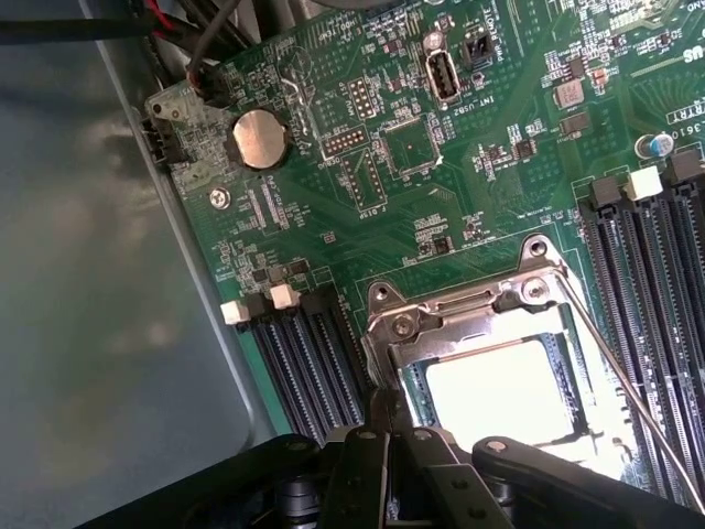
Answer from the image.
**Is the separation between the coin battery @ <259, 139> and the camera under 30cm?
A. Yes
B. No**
A. Yes

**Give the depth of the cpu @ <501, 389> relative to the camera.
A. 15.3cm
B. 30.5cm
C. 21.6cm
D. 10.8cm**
A. 15.3cm

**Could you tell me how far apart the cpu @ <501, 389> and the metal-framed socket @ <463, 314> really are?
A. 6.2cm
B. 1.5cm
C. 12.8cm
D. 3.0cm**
D. 3.0cm

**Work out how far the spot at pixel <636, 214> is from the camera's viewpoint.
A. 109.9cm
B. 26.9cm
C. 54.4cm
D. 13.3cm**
D. 13.3cm

